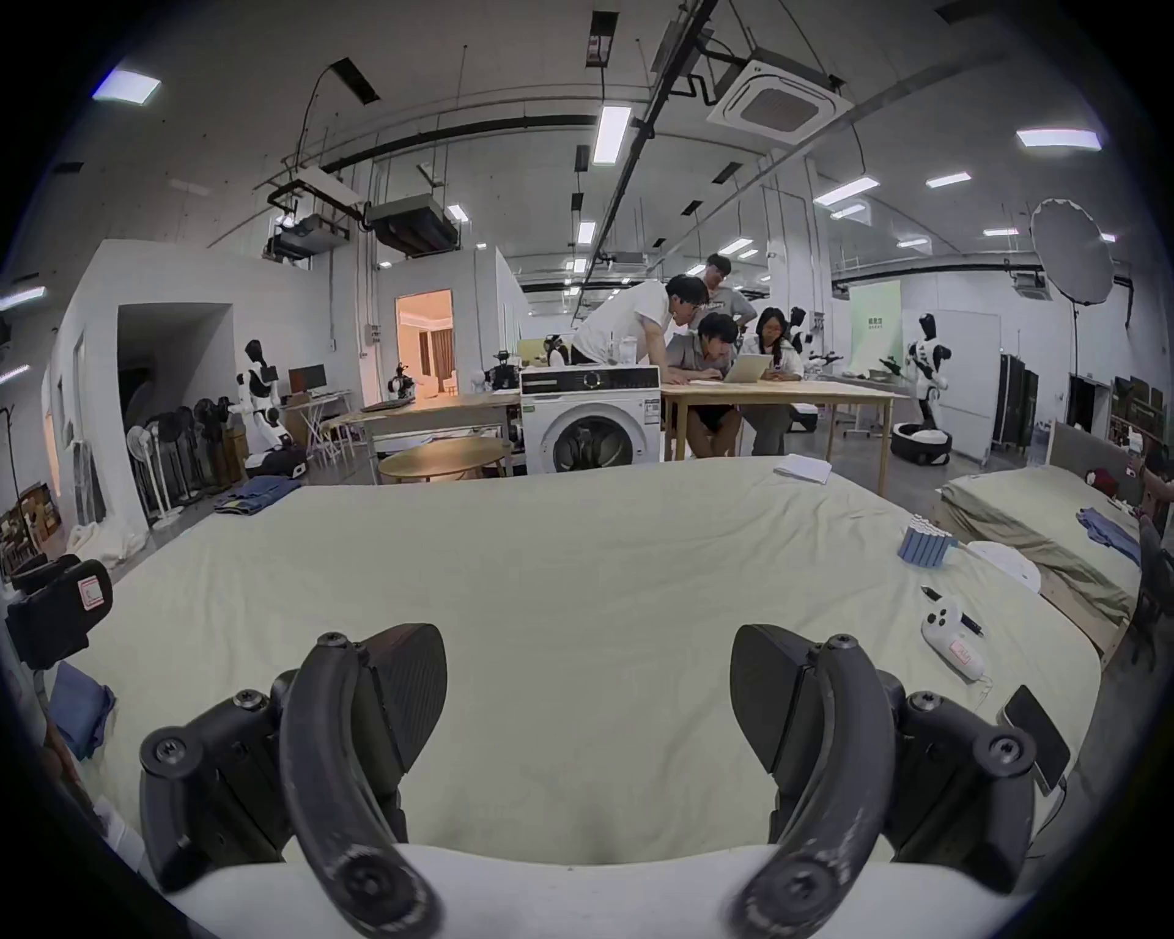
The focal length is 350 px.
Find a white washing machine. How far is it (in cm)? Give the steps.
Pixel: (584, 416)
Opposite edges: (522, 421), (660, 413)
Size in pixels = √((660 − 522)² + (421 − 413)²) = 138 px
Physical size ≈ 57.9 cm
Distance from the camera = focal length × physical size ÷ size in pixels = 350 × 57.9 ÷ 138 = 146.8 cm
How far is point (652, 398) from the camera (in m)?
1.419
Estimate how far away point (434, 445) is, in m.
2.027
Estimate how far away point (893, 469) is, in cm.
240.9
